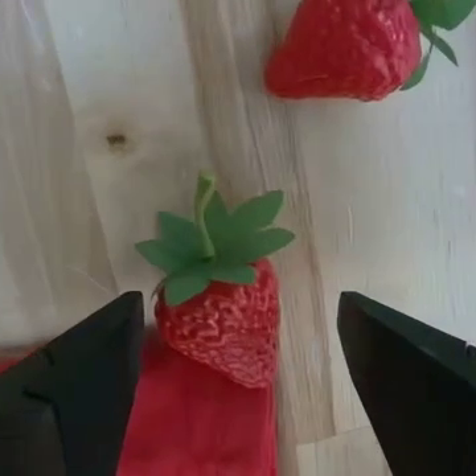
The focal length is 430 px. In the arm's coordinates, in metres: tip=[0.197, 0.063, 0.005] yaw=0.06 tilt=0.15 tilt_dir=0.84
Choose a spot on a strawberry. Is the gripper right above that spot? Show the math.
Strawberry: at (221, 311)
Where the gripper would land: (253, 310)
Offset right in the image ≈ -0.009 m
Offset up in the image ≈ 0.002 m
Image right, in the arm's axes = (cos(yaw), sin(yaw)) = (cos(0.06), sin(0.06)) = (0.998, 0.060)
Image up, in the arm's axes = (-sin(yaw), cos(yaw)) = (-0.060, 0.998)
Move = offset right × image right + offset up × image up = -0.009 × (0.998, 0.060) + 0.002 × (-0.060, 0.998) = (-0.009, 0.001) m
Goal = tip + move = (0.197, 0.063) + (-0.009, 0.001) = (0.188, 0.064) m
Distance to move = √((-0.009)² + 0.001²) = 0.009 m
Lined up (within 0.02 m)? 0.009 < 0.02, so yes
